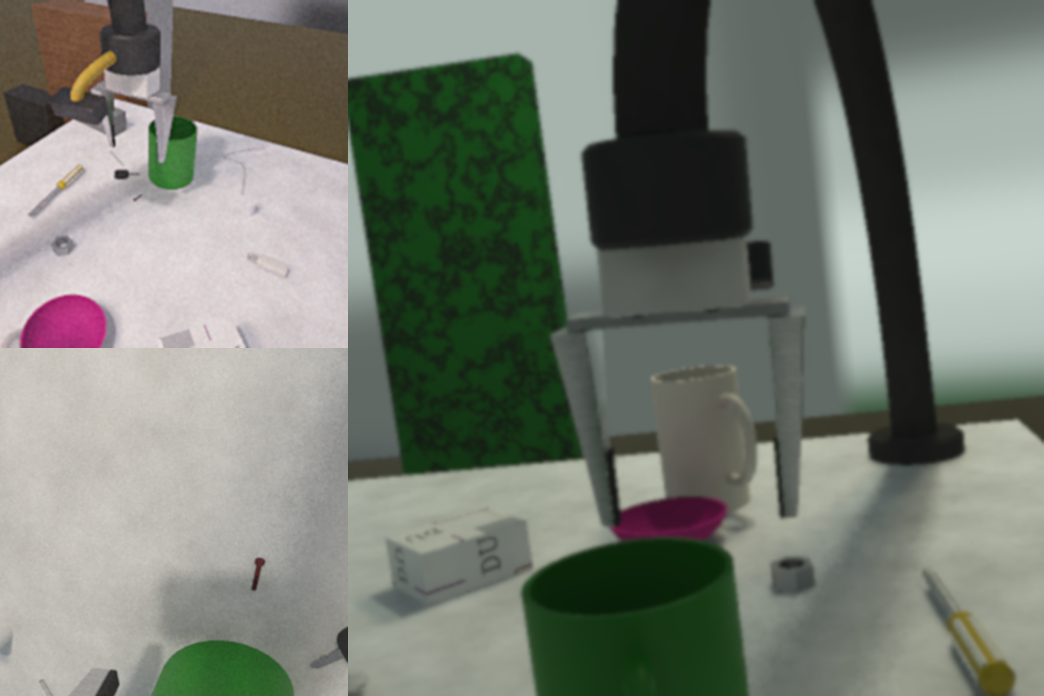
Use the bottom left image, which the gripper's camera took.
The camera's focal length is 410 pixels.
How far off is the bolt located at (258,564) from whoever took this picture?
around 20.0cm

How far off is pixel (292,626) from whoever took this picture?
around 21.1cm

How far off is pixel (279,571) from whoever took this picture?
around 20.4cm

How far off is pixel (330,455) from whoever took this picture?
around 18.0cm

How far off is pixel (342,539) from whoever took this picture?
around 19.0cm

How far off is pixel (133,354) from whoever took this picture?
around 19.1cm

For this image, determine the depth of pixel (197,483).
around 20.1cm

Please estimate how far pixel (279,571) lies from pixel (342,539).
around 3.6cm

